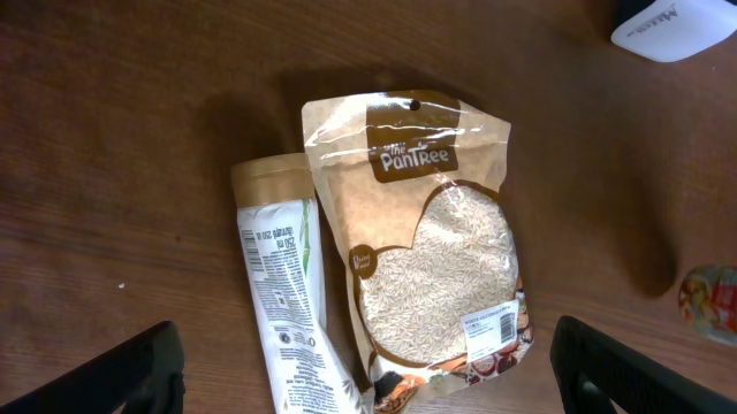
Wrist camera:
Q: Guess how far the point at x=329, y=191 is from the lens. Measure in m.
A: 0.256 m
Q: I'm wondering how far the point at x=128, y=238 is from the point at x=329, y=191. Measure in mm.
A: 129 mm
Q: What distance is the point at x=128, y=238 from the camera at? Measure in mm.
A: 230 mm
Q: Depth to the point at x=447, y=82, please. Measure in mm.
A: 300 mm
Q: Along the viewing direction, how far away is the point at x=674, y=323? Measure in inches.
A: 14.9 in
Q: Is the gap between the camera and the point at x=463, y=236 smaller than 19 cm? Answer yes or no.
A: No
